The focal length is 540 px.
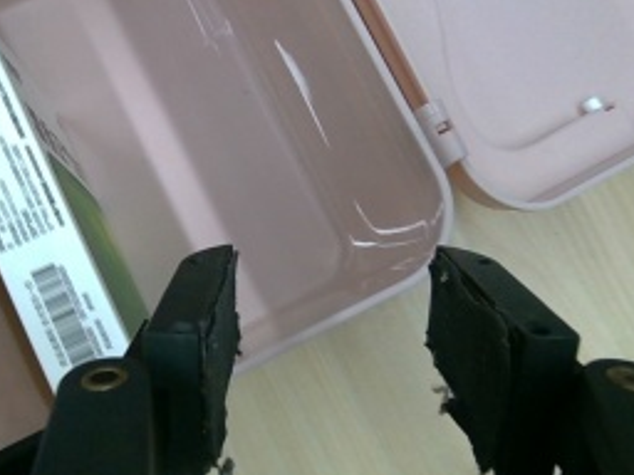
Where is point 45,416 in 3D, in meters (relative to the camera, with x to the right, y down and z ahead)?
(-0.091, 0.060, 0.174)

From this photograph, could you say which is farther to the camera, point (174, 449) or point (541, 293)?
point (541, 293)

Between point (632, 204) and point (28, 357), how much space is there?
12.55 inches

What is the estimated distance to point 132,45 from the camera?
0.930 feet

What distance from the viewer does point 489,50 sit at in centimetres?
21.4

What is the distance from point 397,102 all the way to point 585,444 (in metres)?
0.121

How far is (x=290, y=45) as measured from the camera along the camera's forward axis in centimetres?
23.1

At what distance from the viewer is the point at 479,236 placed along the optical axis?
0.988 feet

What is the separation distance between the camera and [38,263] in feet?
0.567

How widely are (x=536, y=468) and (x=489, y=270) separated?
1.23 inches

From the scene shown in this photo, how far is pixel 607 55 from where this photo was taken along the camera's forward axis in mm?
228

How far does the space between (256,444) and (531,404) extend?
219 millimetres

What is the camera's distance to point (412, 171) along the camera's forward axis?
0.176 metres

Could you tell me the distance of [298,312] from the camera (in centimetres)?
27.8

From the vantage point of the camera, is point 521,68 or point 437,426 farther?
point 437,426

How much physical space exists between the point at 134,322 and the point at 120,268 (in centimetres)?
4.1

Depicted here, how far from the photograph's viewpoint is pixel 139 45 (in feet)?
0.932

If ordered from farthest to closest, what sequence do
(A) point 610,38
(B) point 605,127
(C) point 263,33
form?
(C) point 263,33
(A) point 610,38
(B) point 605,127

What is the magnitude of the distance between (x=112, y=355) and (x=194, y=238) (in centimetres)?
11.0

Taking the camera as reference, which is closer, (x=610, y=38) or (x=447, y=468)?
(x=610, y=38)

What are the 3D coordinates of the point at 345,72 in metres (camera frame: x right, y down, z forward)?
(0.009, -0.057, 0.188)

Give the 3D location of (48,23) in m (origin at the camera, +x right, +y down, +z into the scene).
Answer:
(-0.141, -0.113, 0.277)

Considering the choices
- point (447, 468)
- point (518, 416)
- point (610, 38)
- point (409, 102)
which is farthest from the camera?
point (447, 468)
